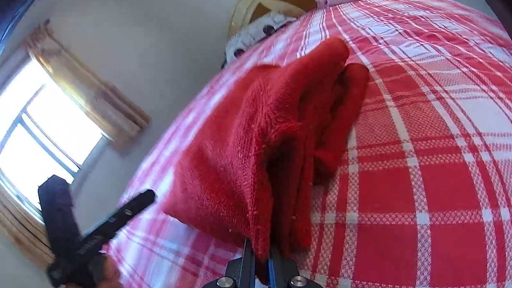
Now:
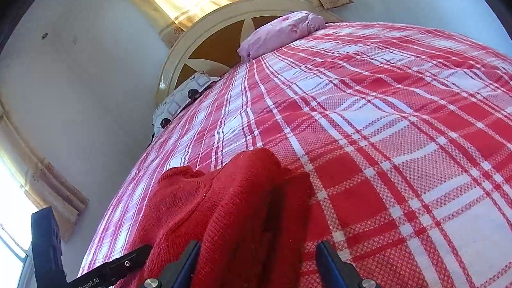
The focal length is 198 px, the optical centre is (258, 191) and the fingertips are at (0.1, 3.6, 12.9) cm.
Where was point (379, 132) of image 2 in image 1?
[423, 59]
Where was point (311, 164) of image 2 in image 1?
[373, 68]
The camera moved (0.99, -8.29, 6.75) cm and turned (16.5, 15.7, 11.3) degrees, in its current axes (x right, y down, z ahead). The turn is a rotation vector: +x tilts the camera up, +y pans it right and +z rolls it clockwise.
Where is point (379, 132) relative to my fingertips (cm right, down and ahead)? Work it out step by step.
Same point in image 1: (423, 59)
Lens distortion: too large to triangulate
Depth by eye ~ 14.2 cm
Right of the camera ~ 10.4 cm
Down from the camera ~ -5.1 cm
From the fingertips = (right, down, depth) - fingertips = (10.4, -5.1, 14.2) - (0.1, 3.6, 12.9) = (10.3, -8.7, 1.3) cm
Is that point where the fingertips would close? no
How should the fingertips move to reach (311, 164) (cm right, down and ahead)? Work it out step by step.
Same point in image 1: (373, 68)
Lens distortion: too large to triangulate
Depth by eye ~ 16.6 cm
Right of the camera = (x - centre x) * depth / focal length = (311 - 258) * 16.6 / 198 = 4.4 cm
Down from the camera = (y - centre y) * depth / focal length = (164 - 191) * 16.6 / 198 = -2.3 cm
From the fingertips = (right, down, depth) - fingertips = (4.4, -2.3, 16.6) - (0.1, 3.6, 12.9) = (4.3, -5.9, 3.7) cm
Is that point where the fingertips would close? no
